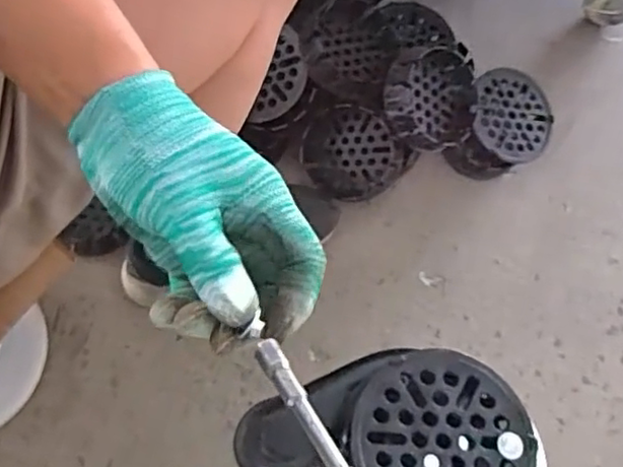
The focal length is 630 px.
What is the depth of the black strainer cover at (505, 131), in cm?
90.0
